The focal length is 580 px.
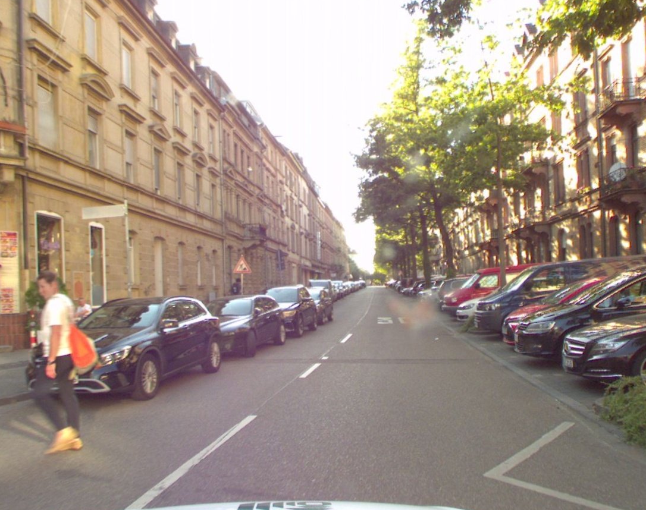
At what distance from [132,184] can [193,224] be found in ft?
24.3

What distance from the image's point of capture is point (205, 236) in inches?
1226

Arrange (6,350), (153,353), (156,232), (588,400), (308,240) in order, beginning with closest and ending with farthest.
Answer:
(588,400), (153,353), (6,350), (156,232), (308,240)

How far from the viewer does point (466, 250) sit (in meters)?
73.0

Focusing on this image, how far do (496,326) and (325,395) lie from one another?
8.33 m

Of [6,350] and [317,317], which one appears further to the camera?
[317,317]

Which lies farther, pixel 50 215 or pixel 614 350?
pixel 50 215

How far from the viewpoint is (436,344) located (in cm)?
1515

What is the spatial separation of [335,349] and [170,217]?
13806 mm

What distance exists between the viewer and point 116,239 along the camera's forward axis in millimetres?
20362

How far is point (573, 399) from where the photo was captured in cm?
756

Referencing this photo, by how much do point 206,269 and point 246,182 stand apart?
1135 centimetres

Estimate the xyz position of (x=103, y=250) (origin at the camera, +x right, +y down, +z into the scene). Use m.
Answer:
(-7.65, -0.15, 19.37)

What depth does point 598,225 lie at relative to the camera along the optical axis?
29350mm

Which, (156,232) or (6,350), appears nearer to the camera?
(6,350)

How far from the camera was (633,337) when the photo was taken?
7756 mm

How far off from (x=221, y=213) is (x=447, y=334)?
20.2m

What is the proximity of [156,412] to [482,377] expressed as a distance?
5.39m

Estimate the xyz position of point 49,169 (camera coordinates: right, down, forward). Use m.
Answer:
(-8.00, -2.45, 16.28)

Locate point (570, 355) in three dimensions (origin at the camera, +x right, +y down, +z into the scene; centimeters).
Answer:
(345, 141, 844)

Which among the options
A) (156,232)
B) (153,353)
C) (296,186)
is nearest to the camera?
(153,353)

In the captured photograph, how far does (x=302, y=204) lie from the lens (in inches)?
2877

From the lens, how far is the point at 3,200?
565 inches
